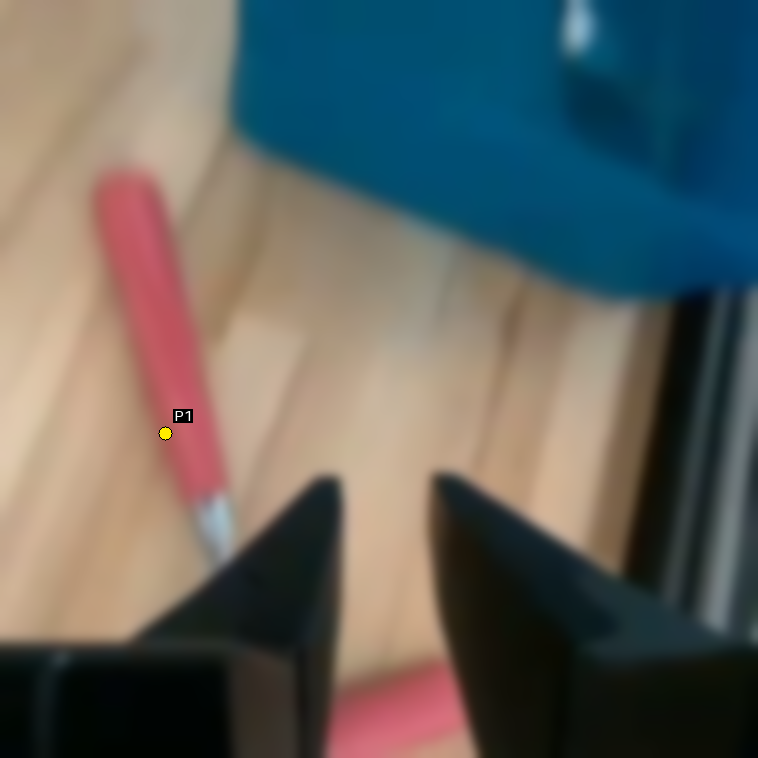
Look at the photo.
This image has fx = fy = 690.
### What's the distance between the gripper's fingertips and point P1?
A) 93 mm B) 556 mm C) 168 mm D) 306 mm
A

